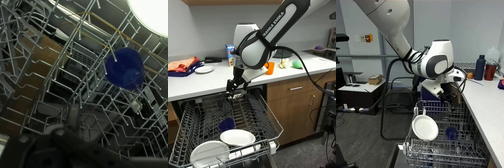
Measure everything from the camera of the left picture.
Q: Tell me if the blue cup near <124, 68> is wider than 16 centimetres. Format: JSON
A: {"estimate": false}
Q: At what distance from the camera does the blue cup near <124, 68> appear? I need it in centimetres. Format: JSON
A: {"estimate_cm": 41.1}
